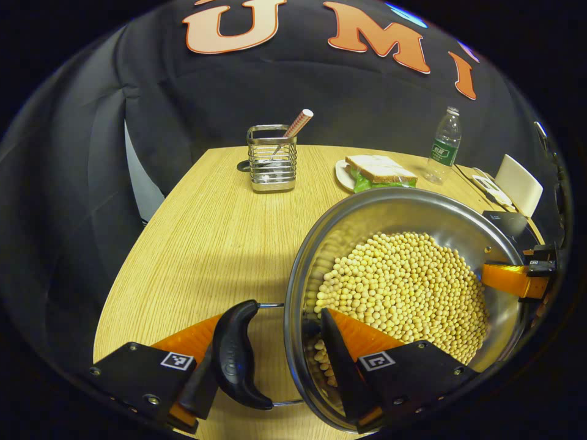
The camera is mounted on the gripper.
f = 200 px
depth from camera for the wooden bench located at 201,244 Depth: 21.5 centimetres.
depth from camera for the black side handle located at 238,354 Depth: 7.6 centimetres.
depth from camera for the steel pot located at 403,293 Depth: 16.0 centimetres.
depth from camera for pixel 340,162 Depth: 37.4 centimetres.
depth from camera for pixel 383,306 Depth: 14.9 centimetres.
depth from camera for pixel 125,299 Depth: 13.8 centimetres.
